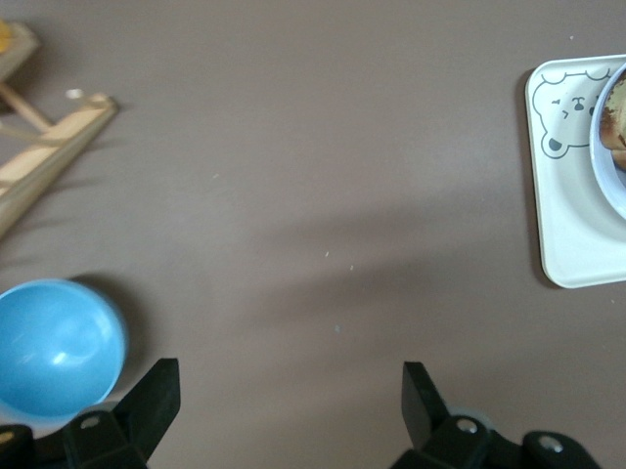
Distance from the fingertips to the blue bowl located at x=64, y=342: 340mm.
